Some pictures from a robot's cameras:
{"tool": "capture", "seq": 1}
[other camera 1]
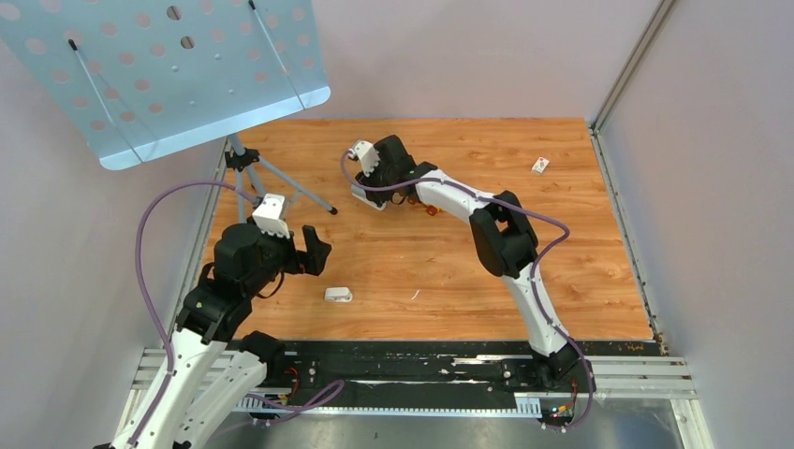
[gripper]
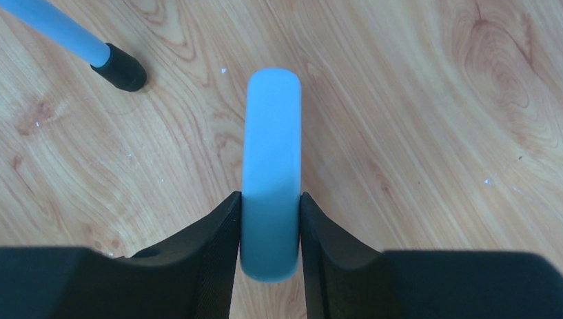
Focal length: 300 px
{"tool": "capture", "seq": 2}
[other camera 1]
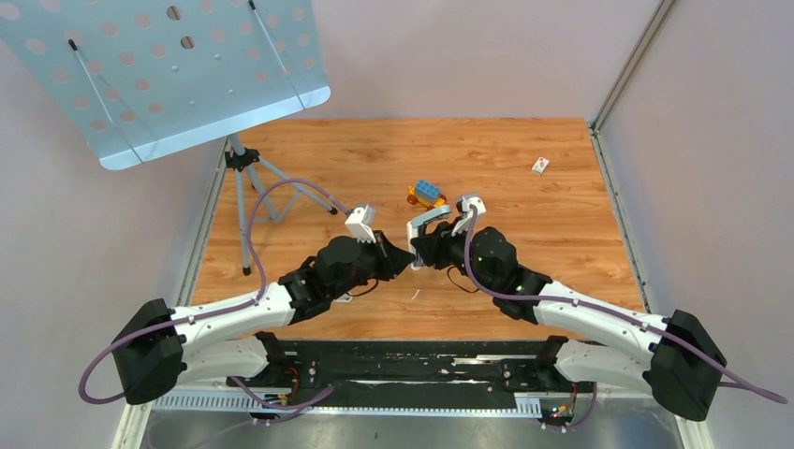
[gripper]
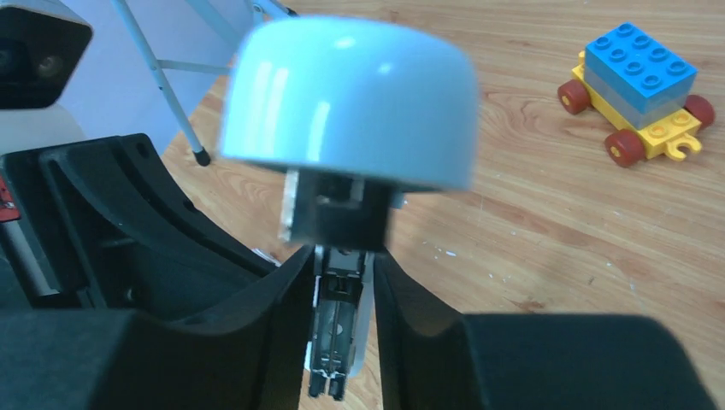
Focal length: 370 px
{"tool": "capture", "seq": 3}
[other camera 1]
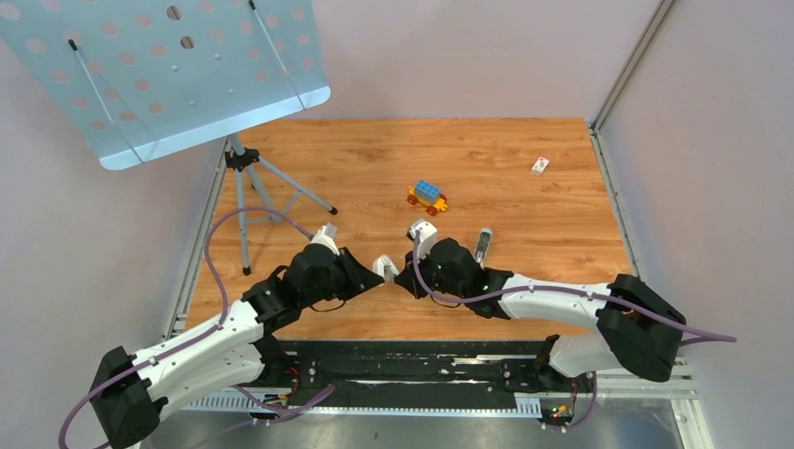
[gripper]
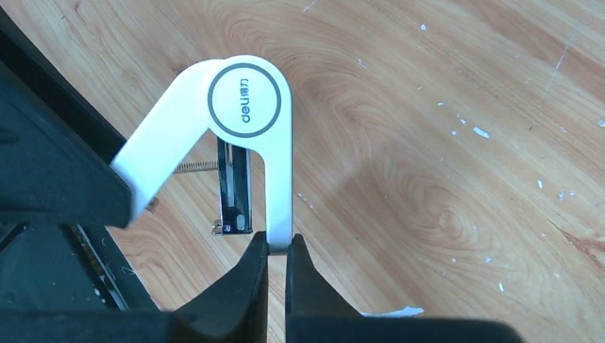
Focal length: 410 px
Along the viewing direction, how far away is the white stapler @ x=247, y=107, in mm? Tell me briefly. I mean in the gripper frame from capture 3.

About 118 millimetres.

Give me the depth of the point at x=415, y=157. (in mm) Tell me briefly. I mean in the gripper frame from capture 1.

I'd estimate 188 millimetres.

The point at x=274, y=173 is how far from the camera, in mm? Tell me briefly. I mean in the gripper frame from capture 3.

The depth is 124 millimetres.

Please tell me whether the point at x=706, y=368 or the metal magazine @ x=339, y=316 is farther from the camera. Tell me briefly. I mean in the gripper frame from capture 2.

The point at x=706, y=368 sits farther back.

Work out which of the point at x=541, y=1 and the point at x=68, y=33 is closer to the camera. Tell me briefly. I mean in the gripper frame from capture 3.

The point at x=541, y=1 is closest.

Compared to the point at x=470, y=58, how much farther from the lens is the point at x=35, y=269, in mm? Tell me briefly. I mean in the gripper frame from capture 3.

It's 68 millimetres farther away.

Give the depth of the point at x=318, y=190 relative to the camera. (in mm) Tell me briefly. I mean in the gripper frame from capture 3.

Depth: 237 millimetres.

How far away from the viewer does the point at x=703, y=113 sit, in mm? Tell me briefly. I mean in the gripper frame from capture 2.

255 millimetres.

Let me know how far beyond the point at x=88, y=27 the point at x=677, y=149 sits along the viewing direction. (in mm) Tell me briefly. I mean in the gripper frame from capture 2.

126 millimetres farther.

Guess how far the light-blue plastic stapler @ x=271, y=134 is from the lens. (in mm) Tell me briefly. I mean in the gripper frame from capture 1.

It's about 141 millimetres away.

